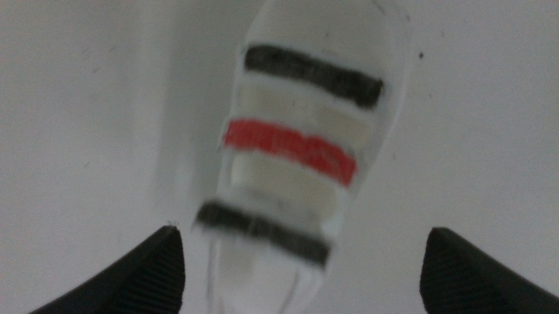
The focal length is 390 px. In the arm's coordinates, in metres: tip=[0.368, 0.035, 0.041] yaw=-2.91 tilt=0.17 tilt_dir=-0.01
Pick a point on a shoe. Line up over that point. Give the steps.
Shoe: pixel (301, 148)
Spot straight below the gripper: (298, 265)
Gap right in the image ≈ 0.000 m
Gap up in the image ≈ 0.036 m
Image right, in the arm's axes = (cos(yaw), sin(yaw)) = (cos(-2.91), sin(-2.91)) = (-0.973, -0.230)
Image up, in the arm's axes = (-sin(yaw), cos(yaw)) = (0.230, -0.973)
Move = gap right × image right + gap up × image up = 0.000 × (-0.973, -0.230) + 0.036 × (0.230, -0.973) = (0.008, -0.035) m
New position = tip + move = (0.368, 0.035) + (0.008, -0.035) = (0.376, 0.000) m
Length of the move = √(0.008² + (-0.035)²) = 0.036 m
Already lined up (within 0.02 m)? 0.036 ≥ 0.02, so no
